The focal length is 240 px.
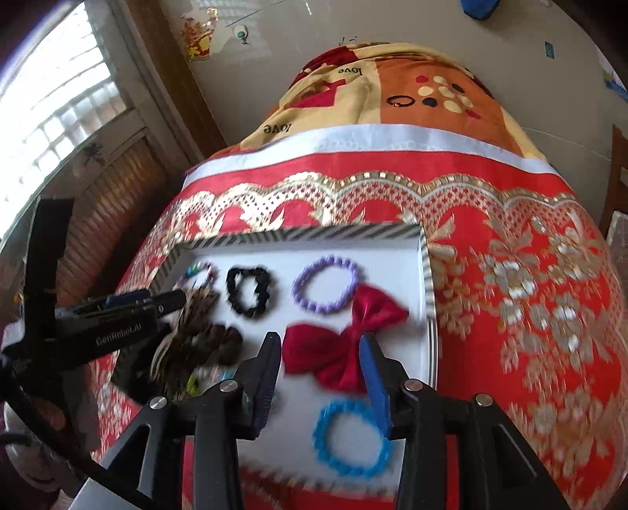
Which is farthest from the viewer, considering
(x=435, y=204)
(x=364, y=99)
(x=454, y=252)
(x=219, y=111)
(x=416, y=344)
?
(x=219, y=111)

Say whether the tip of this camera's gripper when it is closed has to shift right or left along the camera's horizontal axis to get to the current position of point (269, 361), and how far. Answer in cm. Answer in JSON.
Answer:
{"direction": "left", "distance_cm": 2.1}

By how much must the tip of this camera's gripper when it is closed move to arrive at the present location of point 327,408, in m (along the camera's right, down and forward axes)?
(0.007, 0.062, 0.036)

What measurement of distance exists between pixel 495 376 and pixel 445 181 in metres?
0.225

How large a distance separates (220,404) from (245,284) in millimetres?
213

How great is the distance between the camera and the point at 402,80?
0.335 metres

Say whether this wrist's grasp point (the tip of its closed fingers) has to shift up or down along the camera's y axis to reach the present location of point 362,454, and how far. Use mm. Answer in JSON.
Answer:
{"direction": "down", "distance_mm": 92}

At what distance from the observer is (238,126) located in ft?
2.144

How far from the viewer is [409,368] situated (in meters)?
0.172

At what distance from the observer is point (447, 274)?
8.42 inches

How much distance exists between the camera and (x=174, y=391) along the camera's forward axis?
0.201 metres

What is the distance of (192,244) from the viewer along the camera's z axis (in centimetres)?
31.1

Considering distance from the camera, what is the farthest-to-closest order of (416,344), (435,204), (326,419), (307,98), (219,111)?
(219,111) → (307,98) → (435,204) → (416,344) → (326,419)

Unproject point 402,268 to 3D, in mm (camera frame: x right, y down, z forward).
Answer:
(86, -10, 230)

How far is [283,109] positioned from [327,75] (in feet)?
0.502

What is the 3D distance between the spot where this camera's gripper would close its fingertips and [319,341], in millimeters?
57

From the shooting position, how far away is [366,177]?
284 mm

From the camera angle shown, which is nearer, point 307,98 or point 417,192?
point 417,192

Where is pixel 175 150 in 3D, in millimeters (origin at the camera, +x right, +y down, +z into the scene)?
(-431, -395, 575)

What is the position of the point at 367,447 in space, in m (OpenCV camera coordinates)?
(0.038, 0.124, 0.143)

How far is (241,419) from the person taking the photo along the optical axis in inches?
2.65

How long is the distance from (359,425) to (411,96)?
0.474 m

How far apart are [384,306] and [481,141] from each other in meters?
0.282

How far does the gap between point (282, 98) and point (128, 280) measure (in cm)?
52.9

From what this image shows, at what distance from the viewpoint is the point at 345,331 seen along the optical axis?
0.184 m

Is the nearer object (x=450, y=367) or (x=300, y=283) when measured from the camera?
(x=450, y=367)
